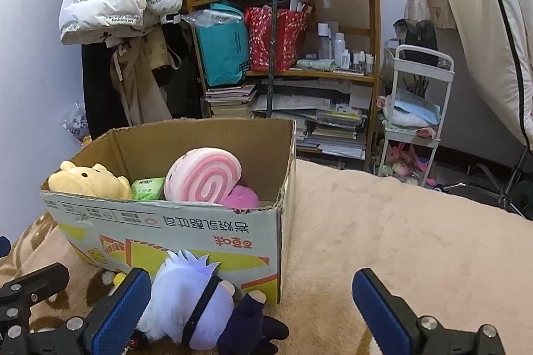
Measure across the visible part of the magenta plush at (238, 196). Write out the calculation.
True size ≈ 3.3 cm
Endpoints: (227, 196), (258, 198)
Size in the image = sqrt((258 - 227)^2 + (198 - 196)^2) = 31 px
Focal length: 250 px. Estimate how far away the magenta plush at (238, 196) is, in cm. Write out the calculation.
Depth = focal length * true size / size in the image = 250 * 3.3 / 31 = 26.6 cm
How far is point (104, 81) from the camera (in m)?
0.789
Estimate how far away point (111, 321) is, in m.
0.069
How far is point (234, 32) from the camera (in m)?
0.732
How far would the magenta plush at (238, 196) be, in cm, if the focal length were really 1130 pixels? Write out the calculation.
Depth = focal length * true size / size in the image = 1130 * 3.3 / 31 = 120.3 cm
